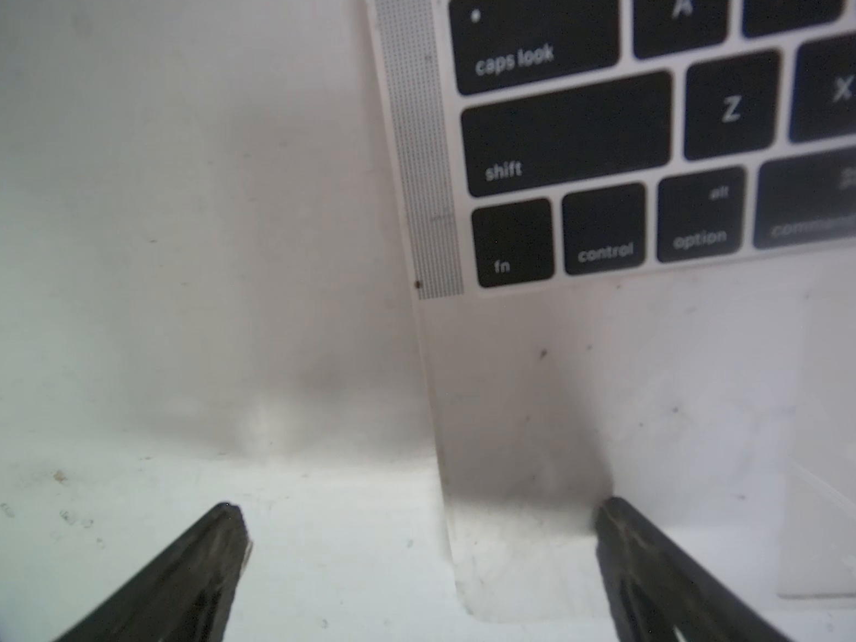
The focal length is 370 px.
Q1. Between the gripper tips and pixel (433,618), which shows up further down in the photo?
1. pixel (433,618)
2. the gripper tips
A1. 1. pixel (433,618)

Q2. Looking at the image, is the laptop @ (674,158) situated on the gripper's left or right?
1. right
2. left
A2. 1. right

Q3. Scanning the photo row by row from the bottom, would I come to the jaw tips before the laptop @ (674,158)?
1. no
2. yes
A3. 2. yes

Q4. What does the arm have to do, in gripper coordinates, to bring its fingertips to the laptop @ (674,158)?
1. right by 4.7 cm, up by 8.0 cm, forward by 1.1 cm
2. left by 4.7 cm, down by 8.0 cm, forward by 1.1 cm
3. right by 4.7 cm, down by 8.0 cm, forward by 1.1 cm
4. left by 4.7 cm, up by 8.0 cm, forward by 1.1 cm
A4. 1. right by 4.7 cm, up by 8.0 cm, forward by 1.1 cm

